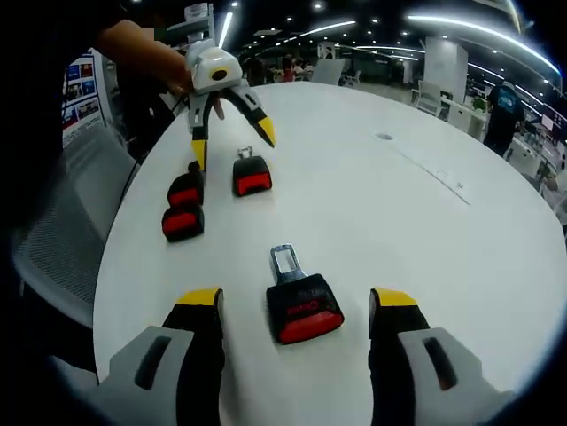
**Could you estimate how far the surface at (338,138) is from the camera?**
Maybe 39.7 cm.

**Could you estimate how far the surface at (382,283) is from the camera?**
Maybe 14.9 cm.

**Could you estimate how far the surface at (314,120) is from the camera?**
Maybe 50.2 cm.

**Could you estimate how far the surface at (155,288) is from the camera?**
Maybe 15.3 cm.

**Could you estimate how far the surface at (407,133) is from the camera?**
Maybe 43.8 cm.

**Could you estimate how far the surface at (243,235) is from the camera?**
Maybe 20.5 cm.

